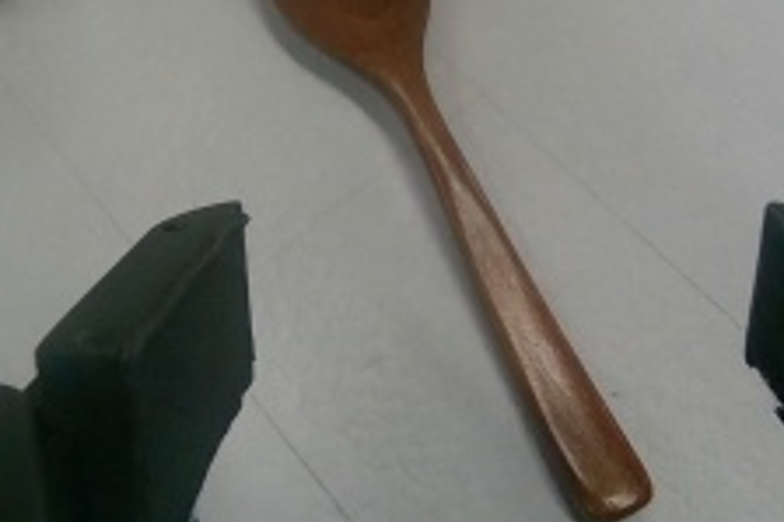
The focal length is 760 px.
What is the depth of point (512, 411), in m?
0.17
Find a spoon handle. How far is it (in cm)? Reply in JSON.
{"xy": [600, 464], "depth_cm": 15.7}
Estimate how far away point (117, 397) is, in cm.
6.7
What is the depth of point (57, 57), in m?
0.20
